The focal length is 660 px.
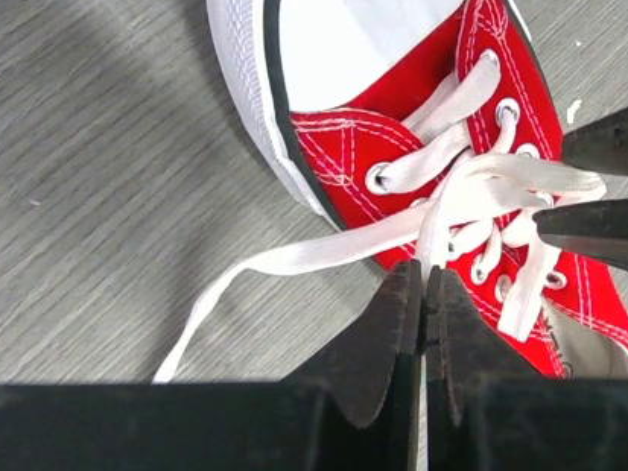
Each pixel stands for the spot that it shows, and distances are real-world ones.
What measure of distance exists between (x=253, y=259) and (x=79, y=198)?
0.175ft

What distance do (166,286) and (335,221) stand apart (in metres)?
0.057

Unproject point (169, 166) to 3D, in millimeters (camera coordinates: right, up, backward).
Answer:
(-41, 20, -200)

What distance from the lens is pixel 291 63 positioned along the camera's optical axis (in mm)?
160

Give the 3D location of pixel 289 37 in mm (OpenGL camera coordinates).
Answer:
(-5, 47, -156)

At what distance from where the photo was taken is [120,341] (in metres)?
0.214

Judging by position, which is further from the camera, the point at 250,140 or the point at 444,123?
the point at 250,140

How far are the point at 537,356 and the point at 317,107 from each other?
0.118 m

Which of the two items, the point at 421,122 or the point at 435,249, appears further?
the point at 421,122

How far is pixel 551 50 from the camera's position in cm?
24.0

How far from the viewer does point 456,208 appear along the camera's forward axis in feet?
0.561

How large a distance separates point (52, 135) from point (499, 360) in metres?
0.143

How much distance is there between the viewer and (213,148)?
20.3cm

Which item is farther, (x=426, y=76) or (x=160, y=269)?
(x=160, y=269)

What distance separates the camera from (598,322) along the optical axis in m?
0.216

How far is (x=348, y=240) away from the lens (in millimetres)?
185

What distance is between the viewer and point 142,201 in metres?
0.201
